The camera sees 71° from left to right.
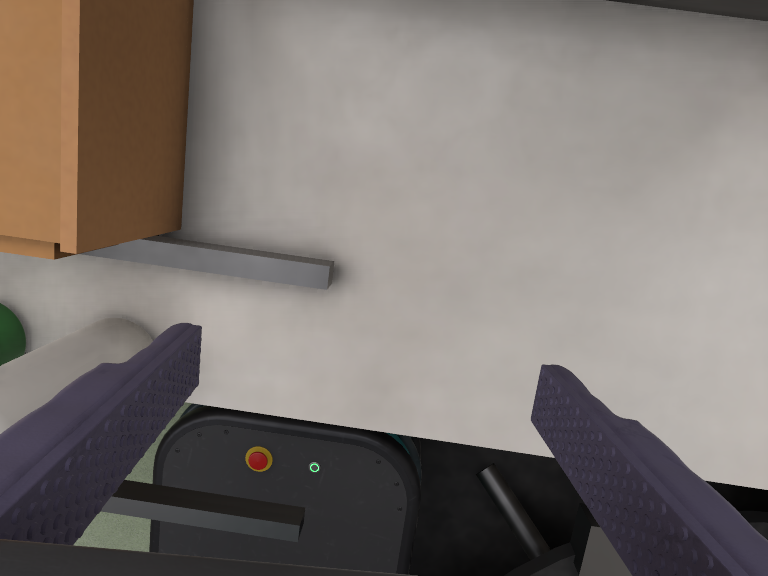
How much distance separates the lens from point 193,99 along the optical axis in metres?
0.358

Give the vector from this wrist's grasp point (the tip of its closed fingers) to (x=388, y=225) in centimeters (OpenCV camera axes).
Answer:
(0.8, -7.6, 16.3)

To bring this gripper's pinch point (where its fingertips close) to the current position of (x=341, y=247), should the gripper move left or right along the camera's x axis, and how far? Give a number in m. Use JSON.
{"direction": "left", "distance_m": 0.025}

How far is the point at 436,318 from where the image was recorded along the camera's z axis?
1.247ft

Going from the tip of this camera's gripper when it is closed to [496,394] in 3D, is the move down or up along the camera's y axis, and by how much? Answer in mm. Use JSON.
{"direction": "down", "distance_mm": 44}

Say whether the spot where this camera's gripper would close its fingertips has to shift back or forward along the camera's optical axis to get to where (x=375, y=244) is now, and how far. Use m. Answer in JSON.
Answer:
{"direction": "forward", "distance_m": 0.166}

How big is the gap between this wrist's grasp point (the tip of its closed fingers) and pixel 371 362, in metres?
0.185

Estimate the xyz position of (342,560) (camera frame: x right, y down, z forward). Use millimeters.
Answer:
(-75, 491, 965)

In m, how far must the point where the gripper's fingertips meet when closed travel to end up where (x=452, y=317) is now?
0.182

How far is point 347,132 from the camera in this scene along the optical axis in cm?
35.7

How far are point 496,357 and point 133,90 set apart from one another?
0.283 meters

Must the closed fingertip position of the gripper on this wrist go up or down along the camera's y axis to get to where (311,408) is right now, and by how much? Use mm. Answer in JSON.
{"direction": "down", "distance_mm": 57}

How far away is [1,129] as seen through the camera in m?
0.249

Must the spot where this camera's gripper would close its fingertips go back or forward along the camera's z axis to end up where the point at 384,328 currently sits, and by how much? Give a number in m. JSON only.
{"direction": "forward", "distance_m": 0.178}

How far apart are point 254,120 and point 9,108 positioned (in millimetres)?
144

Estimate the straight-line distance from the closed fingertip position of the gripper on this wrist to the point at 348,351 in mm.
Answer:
185

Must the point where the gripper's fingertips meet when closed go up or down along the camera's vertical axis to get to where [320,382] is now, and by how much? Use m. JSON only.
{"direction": "down", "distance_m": 0.037}

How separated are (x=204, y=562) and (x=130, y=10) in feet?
0.960

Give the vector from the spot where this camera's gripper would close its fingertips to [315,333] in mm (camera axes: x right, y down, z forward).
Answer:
(-45, 0, 182)

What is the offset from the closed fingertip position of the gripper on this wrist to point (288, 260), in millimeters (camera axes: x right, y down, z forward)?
(-58, -51, 149)
